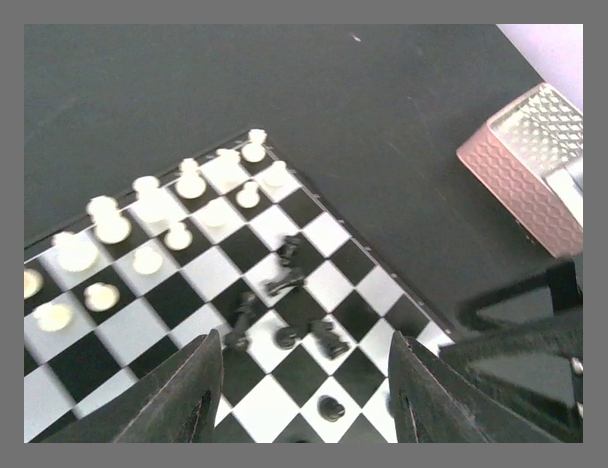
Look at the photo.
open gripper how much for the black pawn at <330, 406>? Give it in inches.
0.7
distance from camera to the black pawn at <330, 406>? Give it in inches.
8.9
